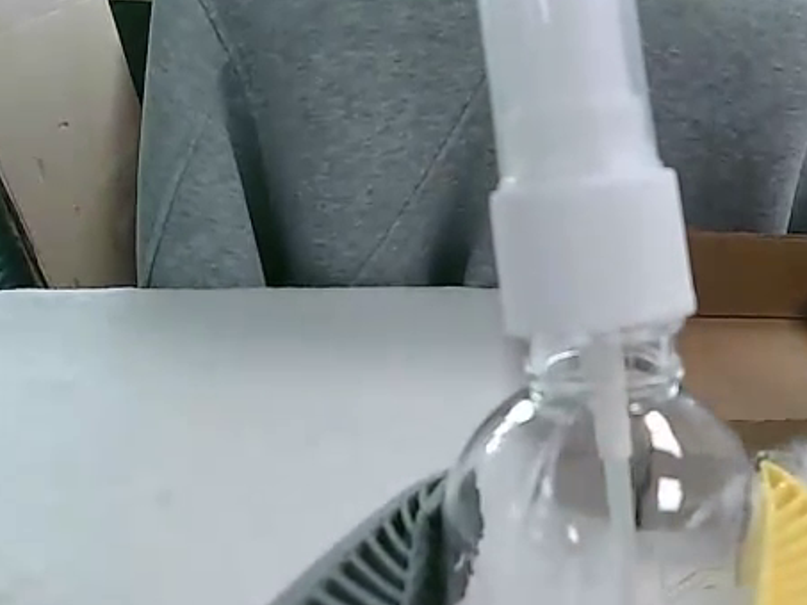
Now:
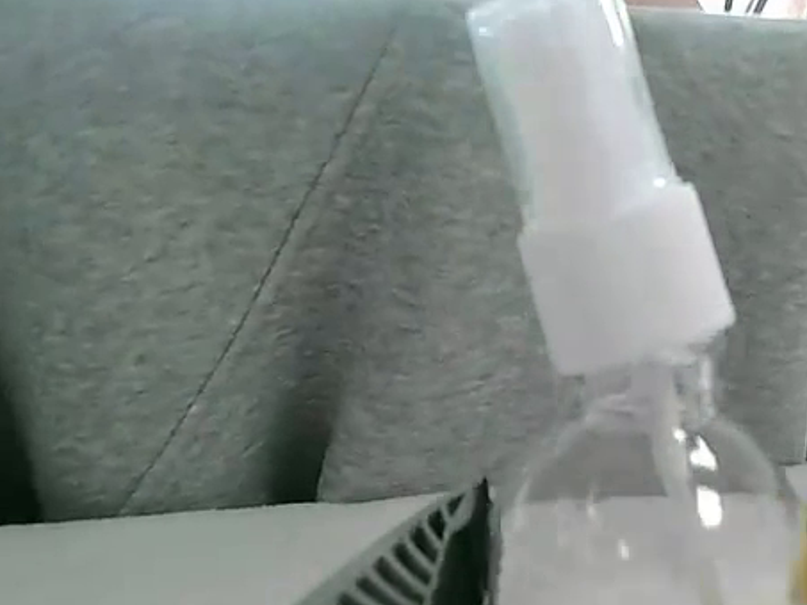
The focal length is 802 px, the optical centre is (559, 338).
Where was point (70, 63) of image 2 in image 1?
[339, 9]
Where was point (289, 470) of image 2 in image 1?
[445, 265]
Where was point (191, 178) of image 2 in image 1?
[405, 82]
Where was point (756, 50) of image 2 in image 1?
[762, 10]
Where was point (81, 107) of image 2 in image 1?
[344, 37]
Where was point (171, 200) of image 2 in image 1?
[393, 95]
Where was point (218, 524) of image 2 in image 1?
[422, 290]
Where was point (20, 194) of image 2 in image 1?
[305, 88]
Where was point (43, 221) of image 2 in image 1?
[317, 105]
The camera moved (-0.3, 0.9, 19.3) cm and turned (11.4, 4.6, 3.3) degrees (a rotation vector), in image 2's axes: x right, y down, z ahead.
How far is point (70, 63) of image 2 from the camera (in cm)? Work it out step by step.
In image 1: (339, 9)
Lens distortion: small
With the camera's turn undone = (339, 9) rotated by (-11.4, -4.6, -3.3) degrees = (269, 192)
Shift in x = 269 - 70 = 199 px
Pixels from centre = 269 - 559 = -290 px
Depth = (focal length * move right - pixels from centre * move ahead) / shift = (802 * (-0.3) - (-290) * 19.3) / 199 = (-240.6 - (-5597)) / 199 = 5356.4 / 199 = 26.9 cm
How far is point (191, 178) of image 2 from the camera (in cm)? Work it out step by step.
In image 1: (405, 82)
Lens distortion: small
With the camera's turn undone = (405, 82) rotated by (-11.4, -4.6, -3.3) degrees = (335, 257)
Shift in x = 335 - 191 = 144 px
Pixels from centre = 335 - 559 = -224 px
Depth = (focal length * move right - pixels from centre * move ahead) / shift = (802 * (-0.3) - (-224) * 19.3) / 144 = (-240.6 - (-4323.2)) / 144 = 4082.6 / 144 = 28.4 cm
